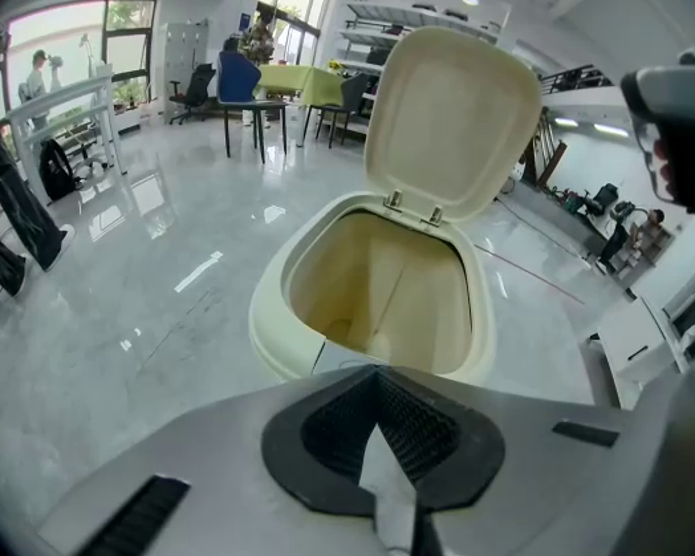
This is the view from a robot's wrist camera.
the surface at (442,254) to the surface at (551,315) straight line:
44.2 inches.
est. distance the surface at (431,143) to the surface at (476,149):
2.3 inches.
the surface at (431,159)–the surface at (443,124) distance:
2.0 inches.
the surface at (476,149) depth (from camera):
7.7 inches.
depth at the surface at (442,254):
11.2 inches.
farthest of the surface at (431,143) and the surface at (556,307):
The surface at (556,307).
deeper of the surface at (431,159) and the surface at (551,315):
The surface at (551,315).
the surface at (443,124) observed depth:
7.5 inches.
